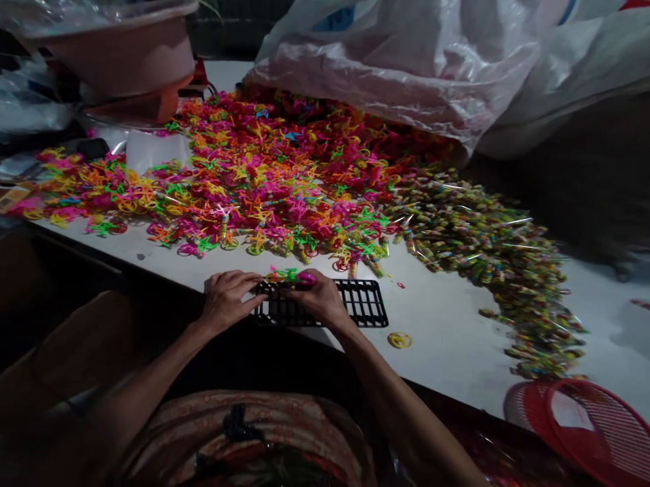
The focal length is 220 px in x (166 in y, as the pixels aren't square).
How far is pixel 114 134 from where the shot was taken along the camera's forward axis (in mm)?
407

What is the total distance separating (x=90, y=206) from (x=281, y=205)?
1.249 feet

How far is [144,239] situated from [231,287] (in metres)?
0.223

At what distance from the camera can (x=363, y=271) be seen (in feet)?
1.465

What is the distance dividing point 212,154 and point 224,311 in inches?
18.07

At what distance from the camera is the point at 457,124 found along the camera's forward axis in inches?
20.11

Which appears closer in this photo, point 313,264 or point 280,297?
point 280,297

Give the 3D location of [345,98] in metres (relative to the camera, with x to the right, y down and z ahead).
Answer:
(0.038, -0.422, 0.509)

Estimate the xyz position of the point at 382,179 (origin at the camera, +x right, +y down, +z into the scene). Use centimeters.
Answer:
(12.3, -19.8, 56.4)

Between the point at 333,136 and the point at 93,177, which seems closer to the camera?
the point at 93,177

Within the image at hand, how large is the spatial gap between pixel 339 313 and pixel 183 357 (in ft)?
0.721

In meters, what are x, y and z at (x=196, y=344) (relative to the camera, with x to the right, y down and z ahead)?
(-0.172, 0.184, 0.255)

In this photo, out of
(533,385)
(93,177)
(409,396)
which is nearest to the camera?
(409,396)

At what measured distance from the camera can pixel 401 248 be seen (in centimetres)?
51.3

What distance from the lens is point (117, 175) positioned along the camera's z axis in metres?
0.338

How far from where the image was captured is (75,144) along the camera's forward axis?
0.351 m

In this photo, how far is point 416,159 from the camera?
1.985ft

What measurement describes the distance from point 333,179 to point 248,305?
0.412 meters

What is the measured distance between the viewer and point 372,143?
0.594 meters

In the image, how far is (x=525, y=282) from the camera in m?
0.508

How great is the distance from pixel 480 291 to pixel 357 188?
0.368 meters

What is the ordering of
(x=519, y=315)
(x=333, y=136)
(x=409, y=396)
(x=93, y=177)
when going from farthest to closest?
(x=333, y=136)
(x=519, y=315)
(x=93, y=177)
(x=409, y=396)

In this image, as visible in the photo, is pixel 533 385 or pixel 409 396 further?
pixel 533 385
